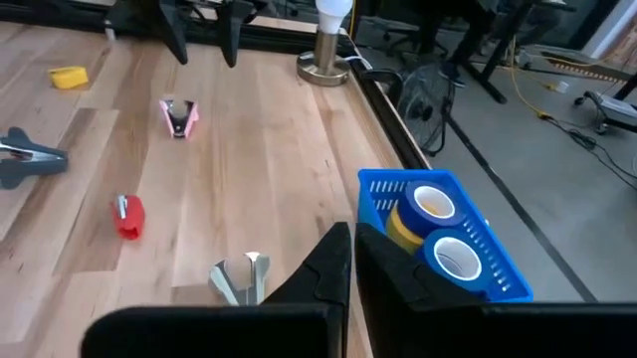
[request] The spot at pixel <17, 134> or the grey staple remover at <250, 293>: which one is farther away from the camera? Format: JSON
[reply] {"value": "spot at pixel <17, 134>"}
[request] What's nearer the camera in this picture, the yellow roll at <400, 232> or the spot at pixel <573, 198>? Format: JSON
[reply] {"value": "yellow roll at <400, 232>"}
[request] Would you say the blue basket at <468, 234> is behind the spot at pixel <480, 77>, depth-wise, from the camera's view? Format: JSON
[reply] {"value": false}
